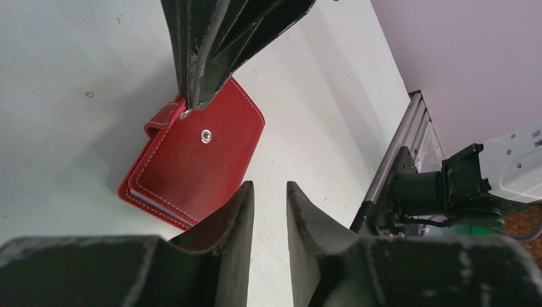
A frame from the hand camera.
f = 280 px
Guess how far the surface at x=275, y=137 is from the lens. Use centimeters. Roughly 26.6 cm.
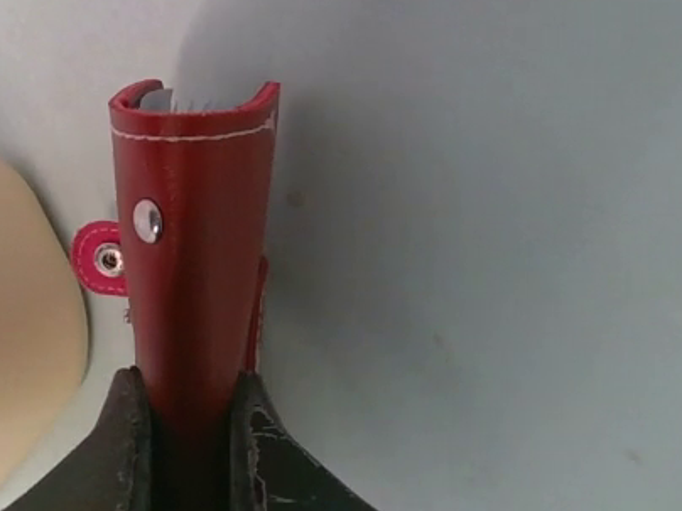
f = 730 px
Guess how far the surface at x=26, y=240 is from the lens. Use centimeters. Roughly 22.4 cm.
